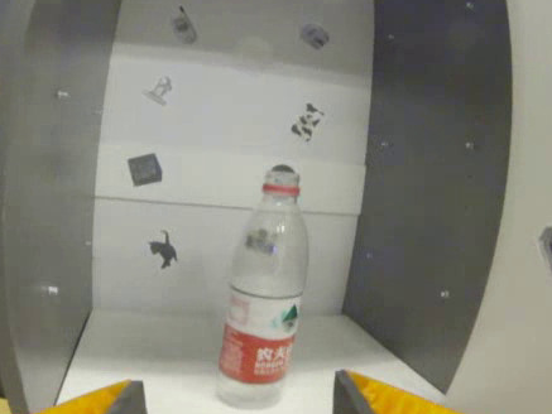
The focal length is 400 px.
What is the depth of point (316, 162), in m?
0.528
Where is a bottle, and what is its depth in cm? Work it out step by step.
Location: (264, 295)
Edges: (228, 281), (302, 291)
Apparent size = √((302 - 228)² + (291 - 281)²) = 75 px
Physical size ≈ 5.9 cm
Distance = focal length · physical size / apparent size = 400 · 5.9 / 75 = 31.5 cm
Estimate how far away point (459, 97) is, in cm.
35.9
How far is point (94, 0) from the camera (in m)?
0.318
